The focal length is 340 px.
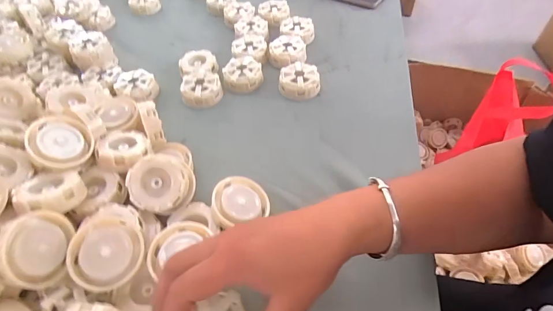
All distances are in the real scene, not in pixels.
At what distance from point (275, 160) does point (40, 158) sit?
0.256 m

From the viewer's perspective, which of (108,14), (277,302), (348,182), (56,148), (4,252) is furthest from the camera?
(108,14)

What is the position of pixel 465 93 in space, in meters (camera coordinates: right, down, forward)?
(0.595, -0.195, 1.062)

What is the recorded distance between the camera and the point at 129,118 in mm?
428

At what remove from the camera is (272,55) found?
1.813 ft

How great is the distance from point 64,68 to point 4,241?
347 mm

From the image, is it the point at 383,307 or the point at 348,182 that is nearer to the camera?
the point at 383,307

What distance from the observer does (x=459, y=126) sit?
1126 millimetres

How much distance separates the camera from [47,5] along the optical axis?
620 millimetres

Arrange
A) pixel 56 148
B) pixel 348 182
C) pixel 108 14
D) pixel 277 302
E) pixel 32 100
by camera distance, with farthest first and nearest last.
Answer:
1. pixel 108 14
2. pixel 32 100
3. pixel 348 182
4. pixel 56 148
5. pixel 277 302

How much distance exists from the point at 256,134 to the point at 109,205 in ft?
0.655

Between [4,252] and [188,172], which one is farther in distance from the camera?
[188,172]

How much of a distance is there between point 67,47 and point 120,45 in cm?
9.5

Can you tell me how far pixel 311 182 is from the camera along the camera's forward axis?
0.418 m

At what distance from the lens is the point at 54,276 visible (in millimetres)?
296

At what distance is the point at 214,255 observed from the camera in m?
0.241

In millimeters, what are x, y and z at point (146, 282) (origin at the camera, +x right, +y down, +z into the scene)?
(-124, 121, 322)

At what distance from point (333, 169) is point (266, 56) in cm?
24.7

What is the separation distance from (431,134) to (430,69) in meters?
0.207

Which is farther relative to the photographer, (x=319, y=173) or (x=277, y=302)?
(x=319, y=173)

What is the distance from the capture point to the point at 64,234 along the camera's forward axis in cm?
31.1

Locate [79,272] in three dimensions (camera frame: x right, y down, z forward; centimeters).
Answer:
(-17.2, 10.2, 29.5)

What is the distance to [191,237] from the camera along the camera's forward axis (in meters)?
0.326
